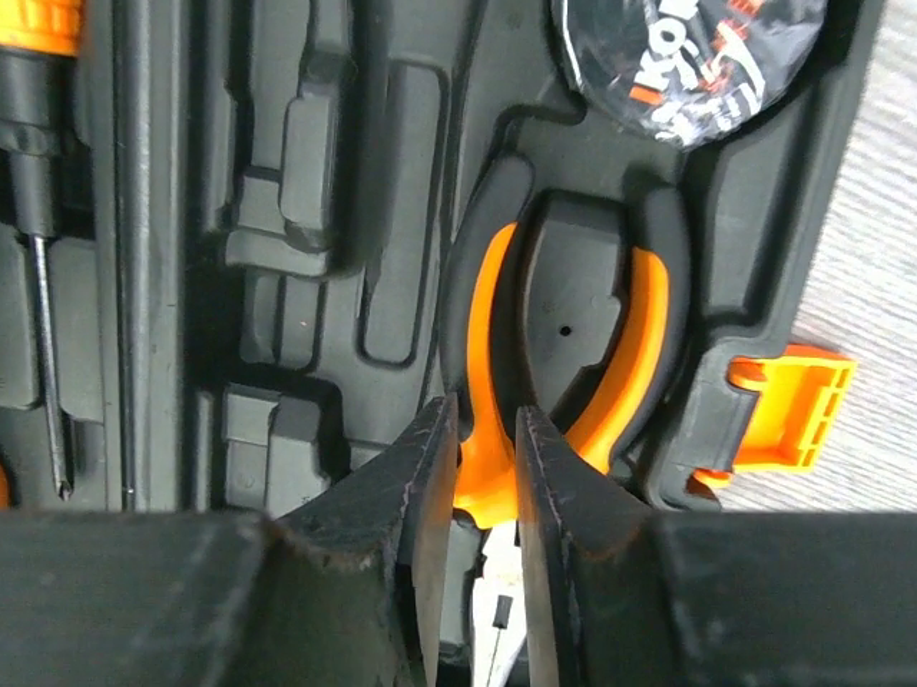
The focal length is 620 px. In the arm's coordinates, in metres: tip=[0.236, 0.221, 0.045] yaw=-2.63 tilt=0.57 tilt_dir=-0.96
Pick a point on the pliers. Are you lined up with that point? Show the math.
Pliers: pixel (482, 347)
Where the gripper would land: (484, 412)
Offset right in the image ≈ -0.001 m
Offset up in the image ≈ 0.016 m
Image right, in the arm's axes = (cos(yaw), sin(yaw)) = (cos(-2.63), sin(-2.63)) = (-0.872, -0.490)
Image up, in the arm's axes = (-sin(yaw), cos(yaw)) = (0.490, -0.872)
Move = offset right · image right + offset up · image up = -0.001 · (-0.872, -0.490) + 0.016 · (0.490, -0.872) = (0.009, -0.013) m
Target = tip + move = (0.236, 0.221) + (0.009, -0.013) = (0.245, 0.208) m
Distance to move = √(0.009² + (-0.013)²) = 0.016 m
Lined up (within 0.02 m)? 0.016 < 0.02, so yes
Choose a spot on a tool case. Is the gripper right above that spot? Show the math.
Tool case: pixel (297, 125)
Where the gripper would land: (484, 412)
Offset right in the image ≈ -0.043 m
Offset up in the image ≈ 0.066 m
Image right, in the arm's axes = (cos(yaw), sin(yaw)) = (cos(-2.63), sin(-2.63)) = (-0.872, -0.490)
Image up, in the arm's axes = (-sin(yaw), cos(yaw)) = (0.490, -0.872)
Move = offset right · image right + offset up · image up = -0.043 · (-0.872, -0.490) + 0.066 · (0.490, -0.872) = (0.070, -0.036) m
Target = tip + move = (0.236, 0.221) + (0.070, -0.036) = (0.306, 0.185) m
Distance to move = √(0.070² + (-0.036)²) = 0.079 m
Lined up (within 0.02 m)? 0.079 ≥ 0.02, so no
